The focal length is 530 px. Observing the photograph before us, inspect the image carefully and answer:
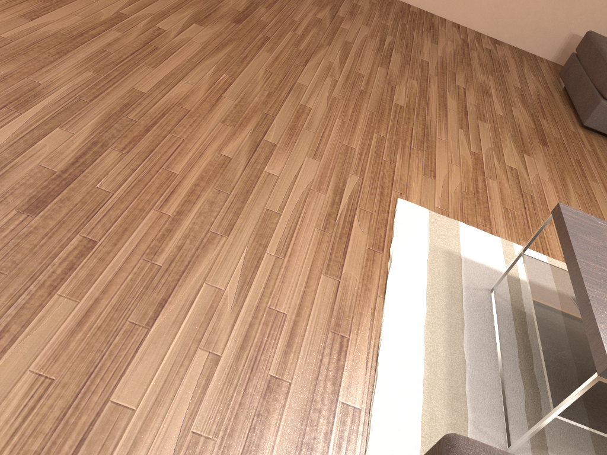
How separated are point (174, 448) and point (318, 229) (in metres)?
1.22

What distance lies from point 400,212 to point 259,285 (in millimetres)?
1014

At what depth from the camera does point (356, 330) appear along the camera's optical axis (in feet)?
6.81

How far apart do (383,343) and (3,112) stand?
1.98m

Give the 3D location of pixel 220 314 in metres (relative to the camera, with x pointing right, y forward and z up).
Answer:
(-0.30, 1.93, -0.32)

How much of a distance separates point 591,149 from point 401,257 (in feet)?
9.15

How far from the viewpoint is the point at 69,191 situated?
216 cm

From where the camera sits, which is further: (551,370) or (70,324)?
(551,370)

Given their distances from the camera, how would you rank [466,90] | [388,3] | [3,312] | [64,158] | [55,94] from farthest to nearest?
[388,3] → [466,90] → [55,94] → [64,158] → [3,312]

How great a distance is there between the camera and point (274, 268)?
2.19 meters

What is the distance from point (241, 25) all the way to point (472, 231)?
241 centimetres

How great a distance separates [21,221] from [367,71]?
2.91 m

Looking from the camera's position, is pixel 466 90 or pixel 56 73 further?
pixel 466 90

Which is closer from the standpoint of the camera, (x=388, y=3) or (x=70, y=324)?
(x=70, y=324)

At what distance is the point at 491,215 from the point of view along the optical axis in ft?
10.0

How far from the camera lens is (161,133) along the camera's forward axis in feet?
8.73

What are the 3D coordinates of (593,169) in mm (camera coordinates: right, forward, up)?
(2227, 4034, 444)

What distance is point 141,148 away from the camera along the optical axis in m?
2.52

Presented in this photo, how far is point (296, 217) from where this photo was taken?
249 cm

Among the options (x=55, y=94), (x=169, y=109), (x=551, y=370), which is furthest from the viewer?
(x=169, y=109)

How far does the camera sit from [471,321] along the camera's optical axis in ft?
7.57

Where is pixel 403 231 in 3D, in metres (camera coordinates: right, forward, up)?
(0.50, 2.65, -0.02)

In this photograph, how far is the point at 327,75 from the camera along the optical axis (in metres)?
3.82
